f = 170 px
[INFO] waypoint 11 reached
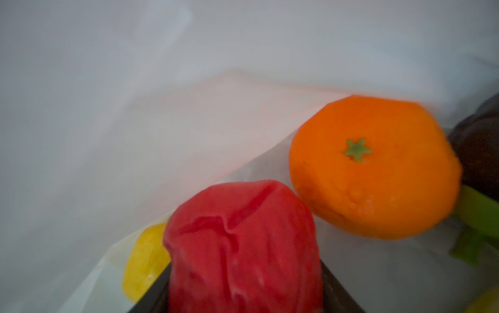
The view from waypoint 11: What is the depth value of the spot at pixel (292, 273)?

6cm

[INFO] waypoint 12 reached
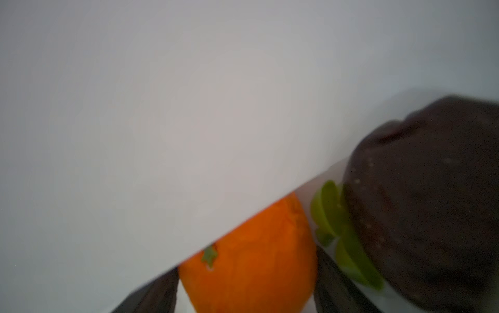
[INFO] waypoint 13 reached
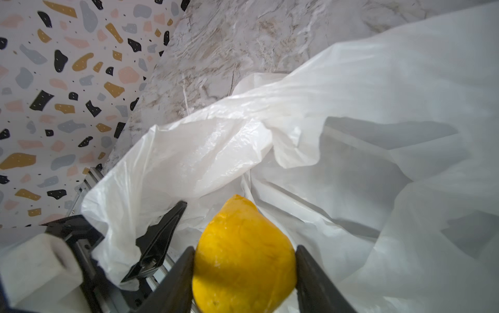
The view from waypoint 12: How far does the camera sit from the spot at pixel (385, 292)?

8cm

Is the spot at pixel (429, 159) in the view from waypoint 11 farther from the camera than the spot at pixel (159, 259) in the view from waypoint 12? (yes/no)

No

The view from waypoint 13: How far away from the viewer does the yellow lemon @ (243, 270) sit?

8cm

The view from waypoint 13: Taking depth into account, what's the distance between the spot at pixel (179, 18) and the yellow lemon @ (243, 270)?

82cm

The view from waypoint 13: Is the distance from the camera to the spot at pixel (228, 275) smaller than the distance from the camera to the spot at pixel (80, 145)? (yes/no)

Yes

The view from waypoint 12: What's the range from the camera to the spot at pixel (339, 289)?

6cm

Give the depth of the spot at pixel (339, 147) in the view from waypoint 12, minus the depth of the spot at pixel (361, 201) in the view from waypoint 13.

-14cm

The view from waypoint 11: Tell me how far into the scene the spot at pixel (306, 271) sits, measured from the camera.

6cm

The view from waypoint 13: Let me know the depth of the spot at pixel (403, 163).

23cm

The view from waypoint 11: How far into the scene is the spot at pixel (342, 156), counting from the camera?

8cm

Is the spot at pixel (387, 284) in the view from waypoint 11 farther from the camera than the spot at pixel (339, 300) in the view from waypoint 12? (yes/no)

Yes

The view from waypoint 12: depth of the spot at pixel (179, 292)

12cm

